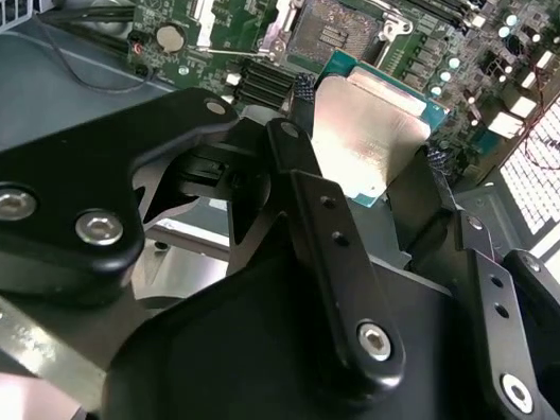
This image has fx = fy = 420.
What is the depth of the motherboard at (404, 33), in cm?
31.6
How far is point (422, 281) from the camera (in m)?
0.089
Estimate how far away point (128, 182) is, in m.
0.073
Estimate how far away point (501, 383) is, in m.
0.067
